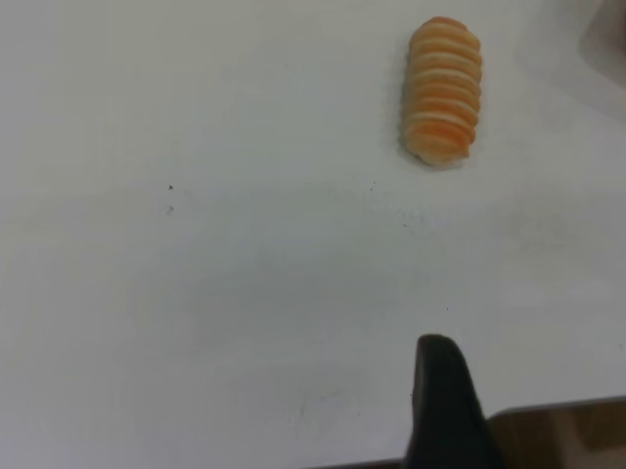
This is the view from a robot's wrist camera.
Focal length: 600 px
(1) Camera-to-bread range? (in meters) A rough figure will do.
Solution: 0.50
(2) Does the bread fit in 0.1 meters of space side to side?
Solution: yes
